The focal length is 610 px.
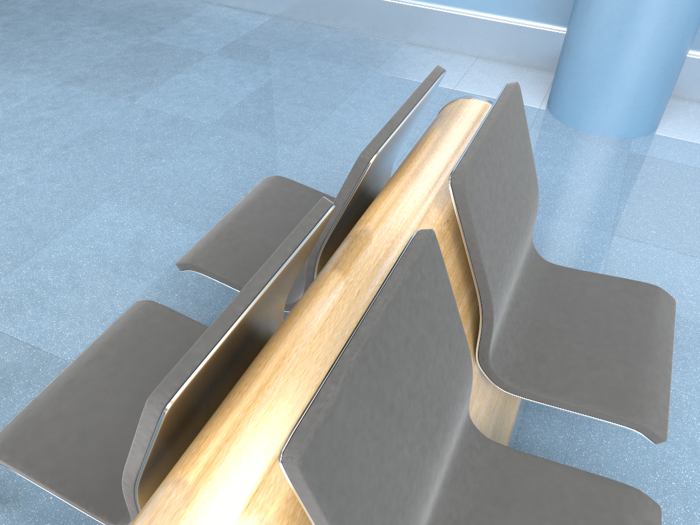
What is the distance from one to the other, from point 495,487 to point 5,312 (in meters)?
1.71

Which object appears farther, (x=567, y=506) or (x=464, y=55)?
(x=464, y=55)

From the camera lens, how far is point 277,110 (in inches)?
126

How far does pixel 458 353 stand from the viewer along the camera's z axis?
1.11 metres

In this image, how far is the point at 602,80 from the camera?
2946mm

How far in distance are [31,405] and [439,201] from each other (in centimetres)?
99

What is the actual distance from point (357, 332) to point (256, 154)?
217 centimetres

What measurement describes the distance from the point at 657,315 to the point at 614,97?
1.76 metres

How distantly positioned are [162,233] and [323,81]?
1547 mm

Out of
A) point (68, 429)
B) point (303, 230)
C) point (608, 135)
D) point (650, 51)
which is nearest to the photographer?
point (303, 230)

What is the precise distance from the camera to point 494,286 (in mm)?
1297

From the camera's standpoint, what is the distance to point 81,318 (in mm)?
2044

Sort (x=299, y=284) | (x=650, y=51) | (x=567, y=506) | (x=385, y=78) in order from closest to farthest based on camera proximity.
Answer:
(x=567, y=506) < (x=299, y=284) < (x=650, y=51) < (x=385, y=78)

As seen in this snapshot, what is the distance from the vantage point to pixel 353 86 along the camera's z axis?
346 cm

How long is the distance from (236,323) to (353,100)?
8.74 feet

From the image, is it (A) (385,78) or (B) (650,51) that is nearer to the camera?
(B) (650,51)

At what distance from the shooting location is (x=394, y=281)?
3.03 feet

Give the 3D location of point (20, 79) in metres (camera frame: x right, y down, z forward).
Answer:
(-1.84, -1.02, 3.38)

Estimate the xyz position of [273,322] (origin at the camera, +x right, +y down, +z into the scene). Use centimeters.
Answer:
(-16, 13, 130)

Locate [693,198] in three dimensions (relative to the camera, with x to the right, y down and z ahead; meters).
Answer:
(1.54, -0.29, 2.71)

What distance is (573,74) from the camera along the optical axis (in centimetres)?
305

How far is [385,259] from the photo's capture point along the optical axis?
1.12m

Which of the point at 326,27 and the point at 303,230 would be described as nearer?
the point at 303,230
